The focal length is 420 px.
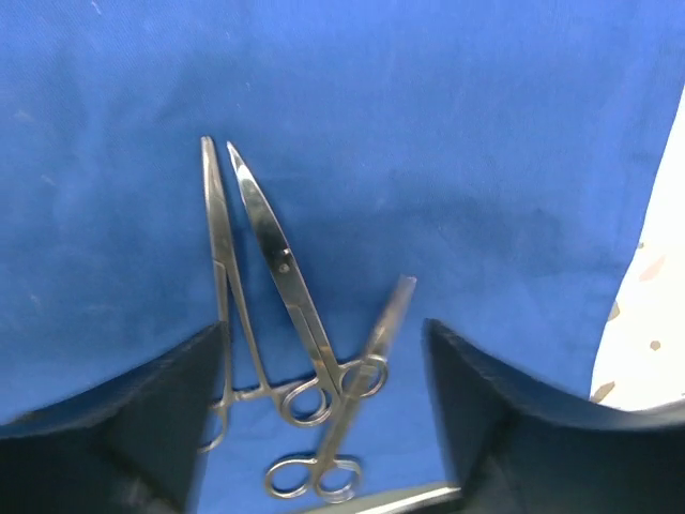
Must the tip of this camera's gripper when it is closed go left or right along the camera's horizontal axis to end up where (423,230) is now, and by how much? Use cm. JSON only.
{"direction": "right", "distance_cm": 3.9}

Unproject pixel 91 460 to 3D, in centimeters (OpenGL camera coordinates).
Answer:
(-4.2, -3.3, -6.8)

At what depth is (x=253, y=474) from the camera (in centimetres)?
20.9

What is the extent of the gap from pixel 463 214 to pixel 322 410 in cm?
11.4

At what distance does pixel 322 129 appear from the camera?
0.148 m

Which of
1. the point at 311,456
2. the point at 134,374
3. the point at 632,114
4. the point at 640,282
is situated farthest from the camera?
the point at 640,282

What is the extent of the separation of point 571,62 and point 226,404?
0.204 metres

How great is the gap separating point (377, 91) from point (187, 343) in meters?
0.105

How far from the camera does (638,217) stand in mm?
202

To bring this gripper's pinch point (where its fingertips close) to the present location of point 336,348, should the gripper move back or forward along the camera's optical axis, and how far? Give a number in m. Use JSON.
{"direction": "forward", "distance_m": 0.042}

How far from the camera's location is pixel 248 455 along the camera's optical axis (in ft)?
0.666

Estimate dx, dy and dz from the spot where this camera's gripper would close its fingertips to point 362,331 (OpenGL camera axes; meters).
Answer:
(0.014, -0.008, -0.042)

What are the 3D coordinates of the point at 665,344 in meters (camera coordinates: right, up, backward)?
(0.201, -0.053, -0.263)

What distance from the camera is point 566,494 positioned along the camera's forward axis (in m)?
0.060

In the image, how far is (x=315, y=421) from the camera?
0.670 feet

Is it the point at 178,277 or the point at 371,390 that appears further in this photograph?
the point at 371,390

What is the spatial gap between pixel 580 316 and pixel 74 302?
0.235 metres

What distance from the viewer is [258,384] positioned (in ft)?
0.614

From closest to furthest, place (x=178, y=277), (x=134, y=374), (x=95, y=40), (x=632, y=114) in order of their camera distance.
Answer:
(x=134, y=374) → (x=95, y=40) → (x=178, y=277) → (x=632, y=114)

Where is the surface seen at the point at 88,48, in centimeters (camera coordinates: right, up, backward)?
(-7.7, 6.3, -12.2)

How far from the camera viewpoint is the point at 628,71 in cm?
17.2

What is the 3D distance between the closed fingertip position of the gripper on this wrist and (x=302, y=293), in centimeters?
2.9

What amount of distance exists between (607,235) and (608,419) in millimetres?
166

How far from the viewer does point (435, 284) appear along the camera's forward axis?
18.9cm

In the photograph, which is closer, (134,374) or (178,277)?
(134,374)

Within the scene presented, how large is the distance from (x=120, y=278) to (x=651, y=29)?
230 millimetres

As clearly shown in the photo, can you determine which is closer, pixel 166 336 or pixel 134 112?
pixel 134 112
